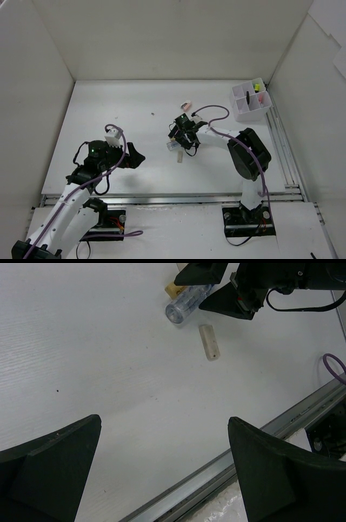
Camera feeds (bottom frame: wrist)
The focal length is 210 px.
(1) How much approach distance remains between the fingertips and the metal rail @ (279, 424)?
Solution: 0.139 meters
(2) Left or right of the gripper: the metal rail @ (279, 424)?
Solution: Right
